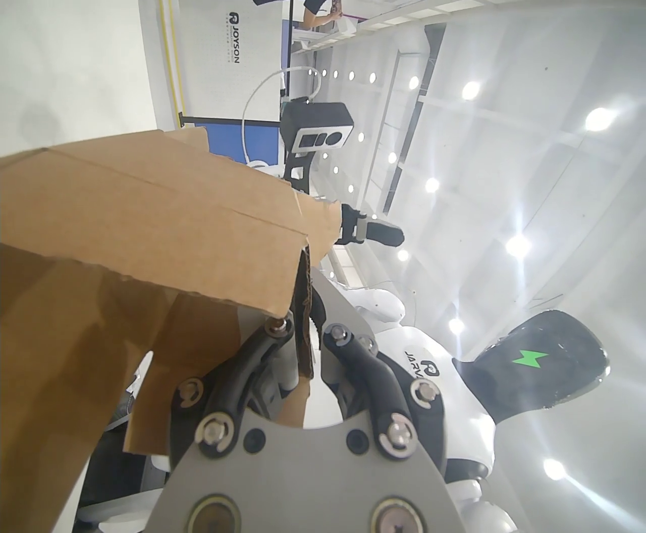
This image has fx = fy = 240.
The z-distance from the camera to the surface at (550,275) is three hundred forty-nine centimetres.
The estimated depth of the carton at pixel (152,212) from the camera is seven centimetres.
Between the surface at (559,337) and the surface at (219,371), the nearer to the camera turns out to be the surface at (219,371).
